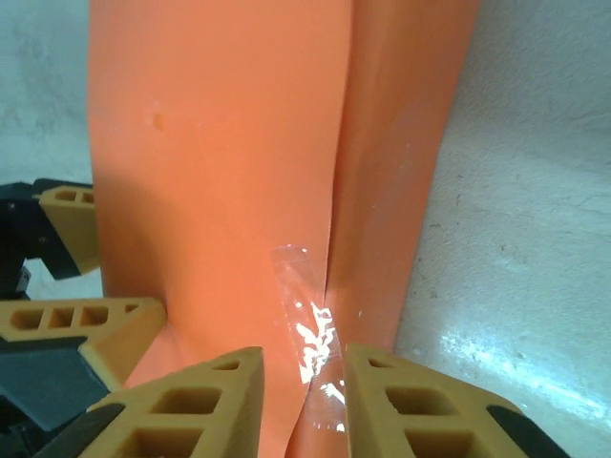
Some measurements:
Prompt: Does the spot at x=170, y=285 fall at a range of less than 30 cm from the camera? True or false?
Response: True.

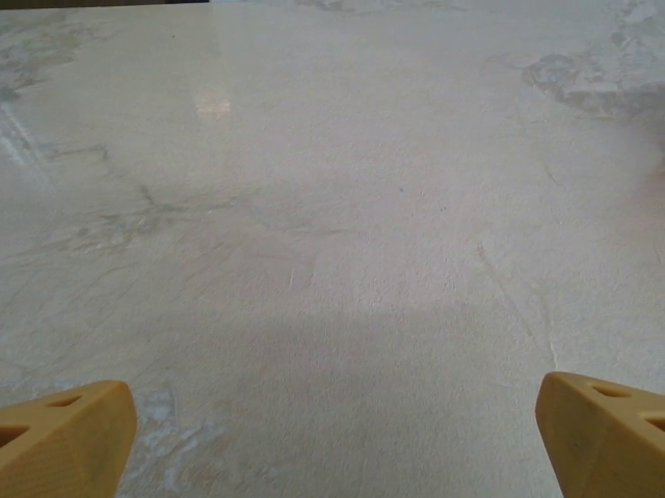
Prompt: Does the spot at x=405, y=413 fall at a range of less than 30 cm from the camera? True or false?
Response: True.

